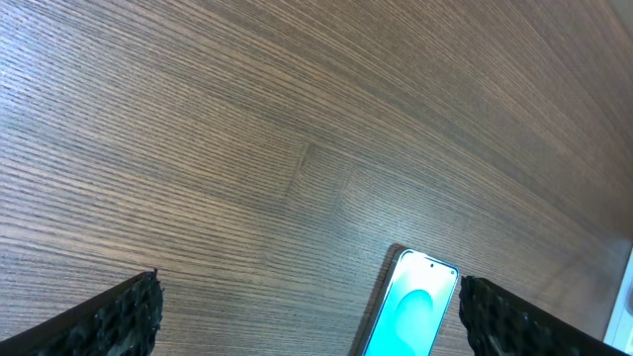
the phone L/R of the fingertips ... right
the phone approach depth from the fingertips (m) ... 0.118
